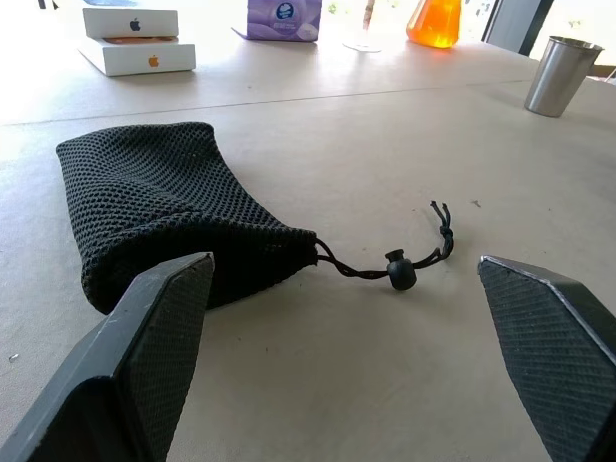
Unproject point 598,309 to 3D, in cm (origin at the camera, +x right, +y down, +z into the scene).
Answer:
(5.2, 1.4, 7.0)

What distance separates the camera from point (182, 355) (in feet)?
0.262

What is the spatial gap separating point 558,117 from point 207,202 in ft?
1.510

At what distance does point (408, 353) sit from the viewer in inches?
6.58

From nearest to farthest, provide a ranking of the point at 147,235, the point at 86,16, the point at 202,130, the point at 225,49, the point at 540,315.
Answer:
the point at 540,315 → the point at 147,235 → the point at 202,130 → the point at 86,16 → the point at 225,49

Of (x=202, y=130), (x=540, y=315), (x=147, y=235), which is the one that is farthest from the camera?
(x=202, y=130)

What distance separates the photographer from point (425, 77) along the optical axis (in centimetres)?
52.3

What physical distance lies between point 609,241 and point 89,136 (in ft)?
1.118

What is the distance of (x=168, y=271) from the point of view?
3.30 inches

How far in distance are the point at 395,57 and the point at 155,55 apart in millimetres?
358

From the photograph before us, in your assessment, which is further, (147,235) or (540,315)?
(147,235)

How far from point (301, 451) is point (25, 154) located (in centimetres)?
25.4

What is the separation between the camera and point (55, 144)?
10.62 inches

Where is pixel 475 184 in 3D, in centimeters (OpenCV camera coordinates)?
(12.7, -3.5, 29.9)

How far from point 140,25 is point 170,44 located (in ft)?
0.107

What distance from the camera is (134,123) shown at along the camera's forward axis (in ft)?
1.021

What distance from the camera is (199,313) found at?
0.093 meters

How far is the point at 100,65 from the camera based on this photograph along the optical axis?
0.386 meters

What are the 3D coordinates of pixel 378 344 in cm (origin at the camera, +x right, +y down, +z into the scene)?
(3.0, 4.9, 16.9)

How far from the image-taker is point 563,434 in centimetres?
7.0

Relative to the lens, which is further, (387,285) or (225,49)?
(225,49)

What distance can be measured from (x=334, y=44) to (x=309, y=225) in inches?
18.79

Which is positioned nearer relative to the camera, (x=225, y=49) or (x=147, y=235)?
(x=147, y=235)
